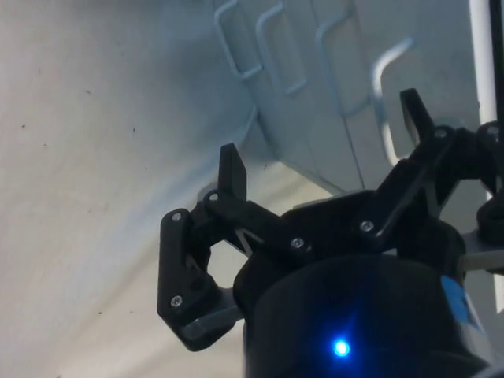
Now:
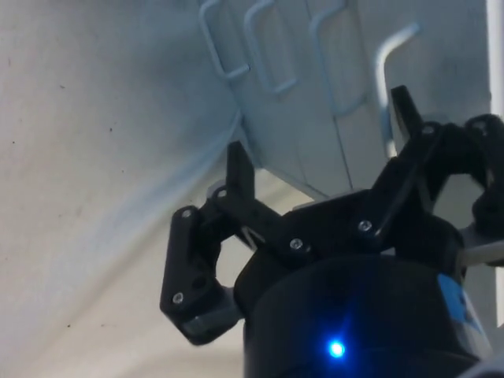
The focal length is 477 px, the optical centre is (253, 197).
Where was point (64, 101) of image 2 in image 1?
[90, 104]
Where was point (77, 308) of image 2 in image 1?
[106, 296]
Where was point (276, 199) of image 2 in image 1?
[290, 191]
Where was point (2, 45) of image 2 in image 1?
[31, 54]
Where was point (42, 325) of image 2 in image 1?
[74, 313]
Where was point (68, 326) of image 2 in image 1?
[100, 313]
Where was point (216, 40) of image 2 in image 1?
[230, 42]
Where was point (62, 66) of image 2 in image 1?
[87, 72]
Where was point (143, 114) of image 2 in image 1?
[163, 114]
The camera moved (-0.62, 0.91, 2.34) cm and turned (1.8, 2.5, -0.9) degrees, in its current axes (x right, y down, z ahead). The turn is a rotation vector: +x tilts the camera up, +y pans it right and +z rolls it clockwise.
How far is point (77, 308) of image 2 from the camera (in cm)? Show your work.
Same point in image 1: (106, 296)
Lens distortion: small
Corrected for the turn = (106, 296) rotated by (-1.8, -2.5, 0.9) degrees = (80, 311)
Disparity in x = 80 - 77 = 3 px, too small to triangulate
Depth ≈ 50.7 cm
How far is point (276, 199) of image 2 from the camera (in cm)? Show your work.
Same point in image 1: (290, 191)
Lens distortion: small
Corrected for the turn = (290, 191) rotated by (-1.8, -2.5, 0.9) degrees = (269, 206)
Disparity in x = 269 - 276 = -7 px, too small to triangulate
Depth ≈ 59.4 cm
